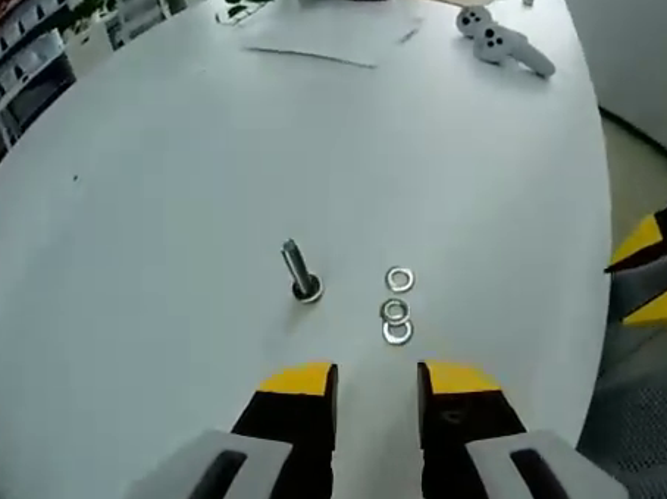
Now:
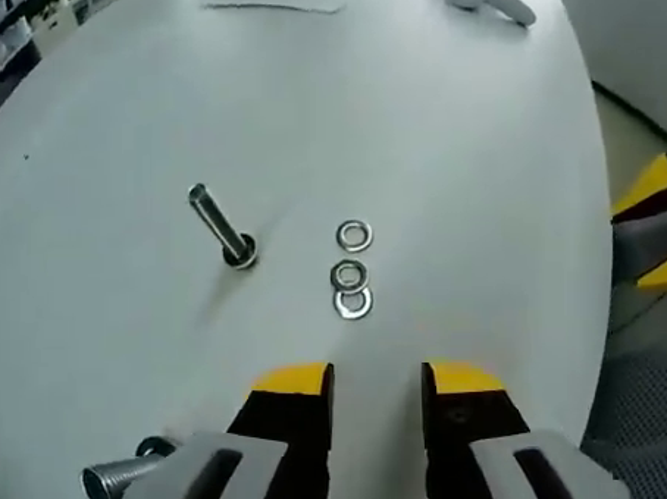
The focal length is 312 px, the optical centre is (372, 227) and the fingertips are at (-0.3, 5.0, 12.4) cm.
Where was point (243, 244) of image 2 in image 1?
[310, 282]
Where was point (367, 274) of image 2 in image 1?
[408, 310]
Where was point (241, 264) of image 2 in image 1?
[307, 299]
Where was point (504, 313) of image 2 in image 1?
[515, 341]
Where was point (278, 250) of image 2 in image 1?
[336, 287]
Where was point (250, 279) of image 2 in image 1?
[314, 311]
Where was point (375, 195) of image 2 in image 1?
[415, 245]
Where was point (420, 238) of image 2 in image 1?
[451, 281]
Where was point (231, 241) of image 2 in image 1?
[303, 280]
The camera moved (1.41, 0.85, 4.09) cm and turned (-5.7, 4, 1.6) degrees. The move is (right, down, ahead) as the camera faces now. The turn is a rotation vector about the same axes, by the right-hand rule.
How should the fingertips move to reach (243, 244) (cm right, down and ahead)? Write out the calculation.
In image 1: (310, 282)
Lens distortion: too large to triangulate
Estimated depth: about 14.7 cm
Right of the camera: about -6.5 cm
Down from the camera: about 0.9 cm
From the fingertips = (right, down, depth) - fingertips = (-6.5, 0.9, 14.7) - (-0.3, 5.0, 12.4) = (-6.2, -4.1, 2.3) cm
Between the fingers? no
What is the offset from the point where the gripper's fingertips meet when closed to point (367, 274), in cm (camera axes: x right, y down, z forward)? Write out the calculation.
In image 1: (408, 310)
Lens distortion: too large to triangulate
Estimated depth: about 15.8 cm
Right of the camera = (x - centre x) * depth / focal length = (367 - 372) * 15.8 / 312 = -0.3 cm
Down from the camera = (y - centre y) * depth / focal length = (274 - 227) * 15.8 / 312 = 2.4 cm
From the fingertips = (right, down, depth) - fingertips = (-0.3, 2.4, 15.8) - (-0.3, 5.0, 12.4) = (0.0, -2.6, 3.4) cm
Between the fingers? no
